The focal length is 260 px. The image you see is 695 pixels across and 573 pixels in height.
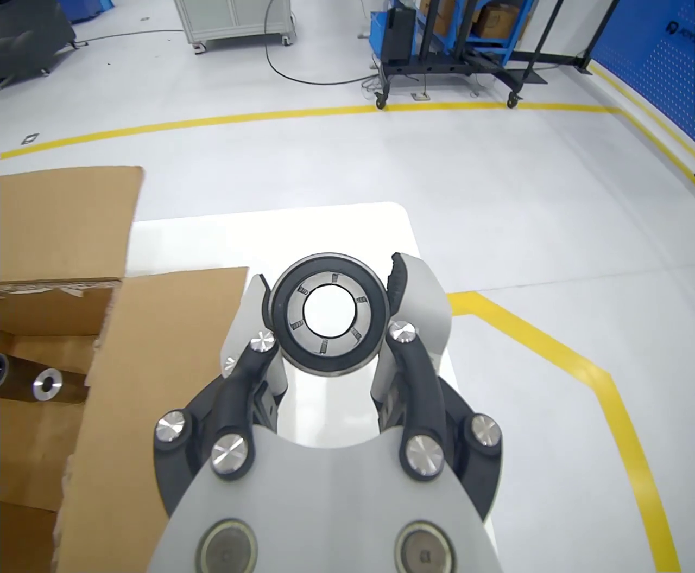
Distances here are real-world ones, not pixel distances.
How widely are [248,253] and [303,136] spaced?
1.431 metres

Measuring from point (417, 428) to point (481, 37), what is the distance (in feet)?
9.412

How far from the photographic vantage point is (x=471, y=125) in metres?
1.659

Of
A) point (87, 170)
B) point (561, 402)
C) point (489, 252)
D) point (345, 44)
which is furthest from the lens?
point (345, 44)

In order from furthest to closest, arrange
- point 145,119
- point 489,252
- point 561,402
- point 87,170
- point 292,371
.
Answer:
point 145,119, point 489,252, point 561,402, point 292,371, point 87,170

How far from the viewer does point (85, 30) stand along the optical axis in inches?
102.47

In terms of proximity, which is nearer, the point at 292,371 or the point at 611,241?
the point at 292,371

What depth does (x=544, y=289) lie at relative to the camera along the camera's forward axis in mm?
1059

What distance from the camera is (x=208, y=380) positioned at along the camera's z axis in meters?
0.177

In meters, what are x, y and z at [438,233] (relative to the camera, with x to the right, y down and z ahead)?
(0.465, -0.204, 1.213)

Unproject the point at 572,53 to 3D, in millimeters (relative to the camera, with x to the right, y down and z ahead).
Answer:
(2166, -2073, 2106)

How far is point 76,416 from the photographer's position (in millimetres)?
302

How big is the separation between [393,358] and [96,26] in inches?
191.16

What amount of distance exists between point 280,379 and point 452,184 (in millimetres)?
1532

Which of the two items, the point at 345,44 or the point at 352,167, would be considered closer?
the point at 352,167

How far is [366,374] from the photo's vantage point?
0.345 meters

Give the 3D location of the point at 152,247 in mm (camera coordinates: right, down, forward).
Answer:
(-320, -49, 433)

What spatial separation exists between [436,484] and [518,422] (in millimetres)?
1053

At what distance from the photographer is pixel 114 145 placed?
157.2cm

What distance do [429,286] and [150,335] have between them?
213 mm

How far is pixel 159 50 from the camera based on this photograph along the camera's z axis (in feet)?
7.537

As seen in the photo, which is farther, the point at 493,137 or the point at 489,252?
the point at 493,137

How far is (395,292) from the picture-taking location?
10.2 centimetres
